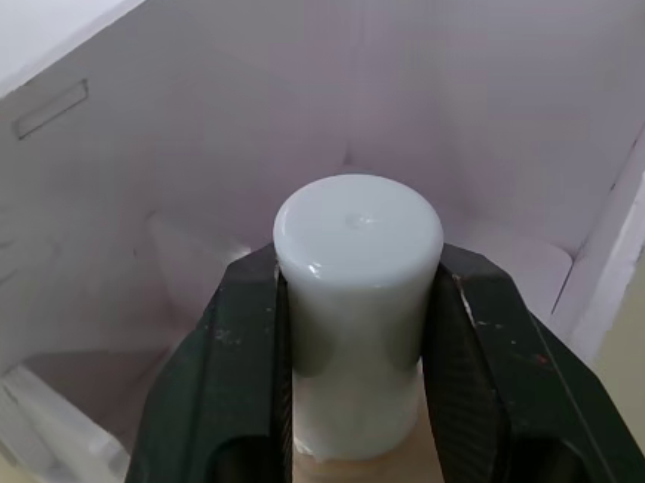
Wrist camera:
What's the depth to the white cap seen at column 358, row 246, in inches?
3.2in

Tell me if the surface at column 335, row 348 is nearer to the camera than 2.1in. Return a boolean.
False

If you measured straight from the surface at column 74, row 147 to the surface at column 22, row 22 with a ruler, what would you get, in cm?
3.5cm

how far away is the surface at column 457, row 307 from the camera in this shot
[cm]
7.5cm

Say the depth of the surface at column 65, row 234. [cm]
13.3cm

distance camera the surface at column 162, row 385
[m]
0.064m

